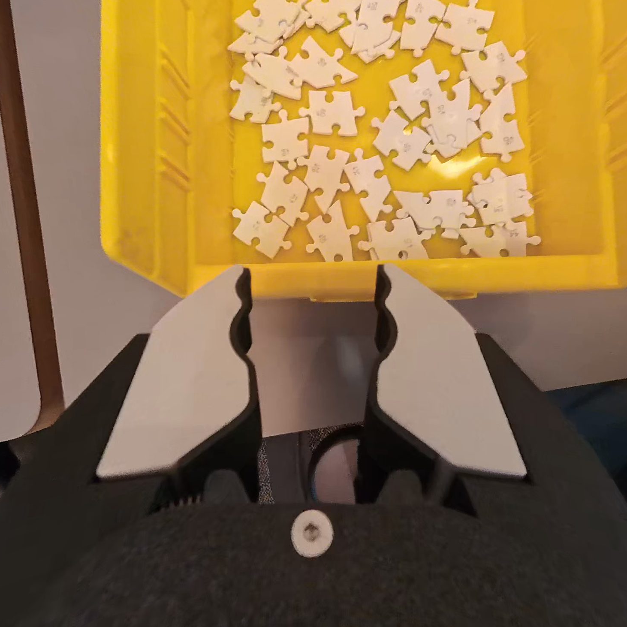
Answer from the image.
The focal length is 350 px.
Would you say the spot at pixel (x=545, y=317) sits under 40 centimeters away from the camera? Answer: yes
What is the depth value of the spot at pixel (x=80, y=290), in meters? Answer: 0.228 meters
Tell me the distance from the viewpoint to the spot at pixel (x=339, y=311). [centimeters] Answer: 21.3 centimeters
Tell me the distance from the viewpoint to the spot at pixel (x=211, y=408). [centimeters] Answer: 7.3 centimeters
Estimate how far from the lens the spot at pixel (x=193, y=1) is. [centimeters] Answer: 16.8 centimeters
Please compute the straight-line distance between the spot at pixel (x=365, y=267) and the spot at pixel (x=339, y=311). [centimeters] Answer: 5.6 centimeters
